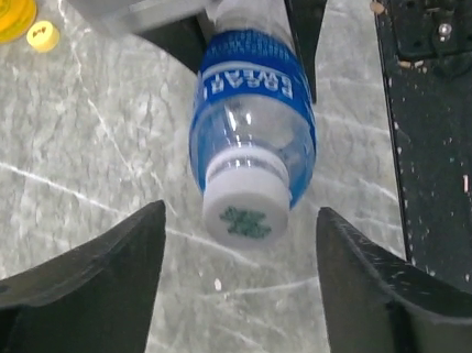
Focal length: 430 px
<question>A list sorted from nearest to farthest from the camera puts the white cap at 245,198 before the small yellow cap at 43,35. Is that order wrong or correct?</question>
<answer>correct</answer>
<question>If they were matching objects, which would take up fewer pixels in this wrist-camera shot, the small yellow cap at 43,35 or the white cap at 245,198?</question>
<answer>the small yellow cap</answer>
<question>Looking at a transparency of this image from the side where it reads correctly, is the small yellow cap at 43,35 to the left or right?</question>
<answer>left</answer>
<question>A robot computes the horizontal offset from the small yellow cap at 43,35 to the white cap at 245,198 in image pixels, with x increasing rightward. Is that offset positive or negative?</question>
<answer>positive</answer>
